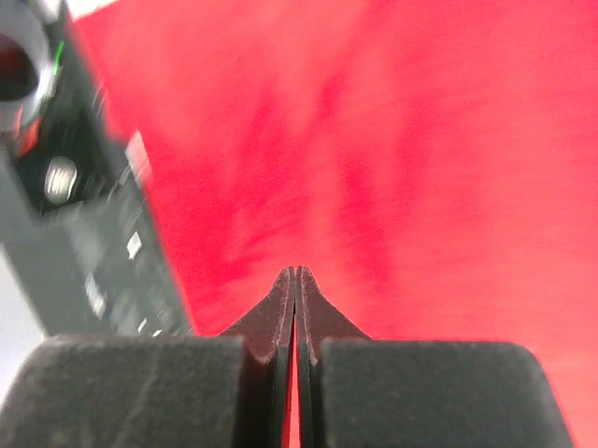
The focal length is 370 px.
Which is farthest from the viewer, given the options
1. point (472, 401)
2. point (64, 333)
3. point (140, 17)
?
point (64, 333)

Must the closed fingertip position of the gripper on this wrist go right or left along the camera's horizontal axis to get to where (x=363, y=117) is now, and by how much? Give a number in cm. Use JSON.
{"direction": "right", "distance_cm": 4.3}

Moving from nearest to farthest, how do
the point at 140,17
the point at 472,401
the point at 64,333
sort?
the point at 472,401
the point at 140,17
the point at 64,333

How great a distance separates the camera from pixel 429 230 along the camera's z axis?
0.819 feet

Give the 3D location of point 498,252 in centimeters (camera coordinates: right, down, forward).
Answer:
(13.7, 1.7, 25.0)

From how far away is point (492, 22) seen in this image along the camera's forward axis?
0.22 metres

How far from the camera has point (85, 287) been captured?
0.28 metres

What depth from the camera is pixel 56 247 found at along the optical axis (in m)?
0.28

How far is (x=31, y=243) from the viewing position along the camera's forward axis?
0.911ft

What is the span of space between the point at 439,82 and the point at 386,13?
0.176ft

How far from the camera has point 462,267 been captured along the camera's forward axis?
10.01 inches

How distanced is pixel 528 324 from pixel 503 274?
43 mm

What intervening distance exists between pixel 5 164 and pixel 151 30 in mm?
145

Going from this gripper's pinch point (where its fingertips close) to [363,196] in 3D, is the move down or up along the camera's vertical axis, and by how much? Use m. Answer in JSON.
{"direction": "up", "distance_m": 0.041}

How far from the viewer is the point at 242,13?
231 millimetres

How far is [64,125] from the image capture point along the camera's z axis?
0.833 feet

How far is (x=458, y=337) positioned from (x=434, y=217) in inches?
3.61

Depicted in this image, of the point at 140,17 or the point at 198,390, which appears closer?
the point at 198,390

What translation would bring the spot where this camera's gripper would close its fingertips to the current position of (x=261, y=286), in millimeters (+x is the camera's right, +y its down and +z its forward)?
(-26, 23, 118)

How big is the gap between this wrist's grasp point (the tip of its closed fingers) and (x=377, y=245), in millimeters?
119

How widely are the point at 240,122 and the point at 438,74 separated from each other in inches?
5.14

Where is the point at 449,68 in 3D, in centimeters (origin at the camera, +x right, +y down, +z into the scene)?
(9.4, -10.0, 22.8)

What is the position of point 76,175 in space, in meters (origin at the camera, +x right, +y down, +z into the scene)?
(-0.160, -0.037, 0.261)

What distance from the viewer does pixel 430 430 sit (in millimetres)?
29

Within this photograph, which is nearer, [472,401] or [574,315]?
[472,401]

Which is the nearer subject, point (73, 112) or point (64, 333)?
point (73, 112)

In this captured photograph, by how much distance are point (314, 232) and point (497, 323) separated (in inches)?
5.79
